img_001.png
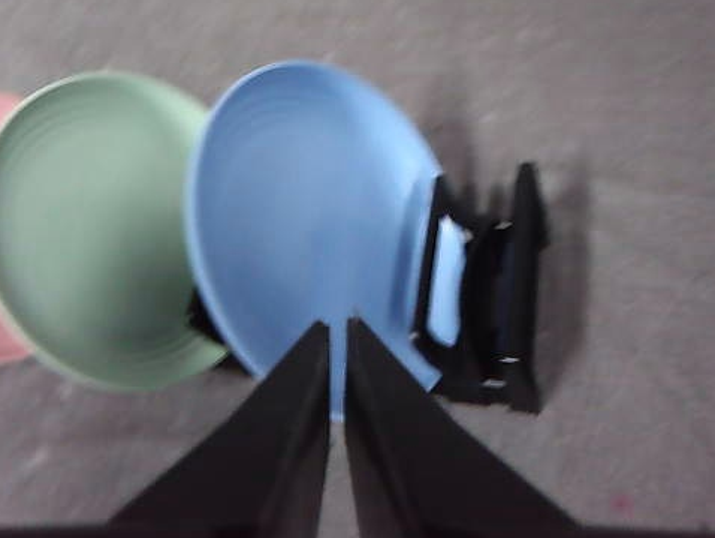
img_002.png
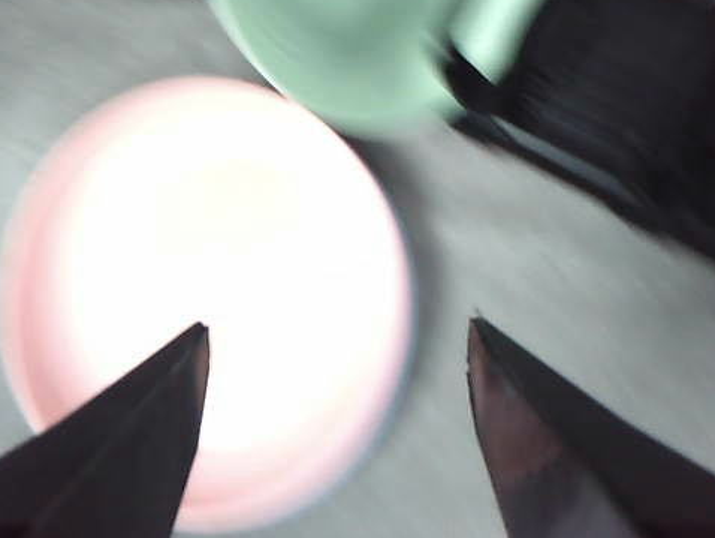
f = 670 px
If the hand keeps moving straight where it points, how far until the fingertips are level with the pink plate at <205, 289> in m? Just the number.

0.19

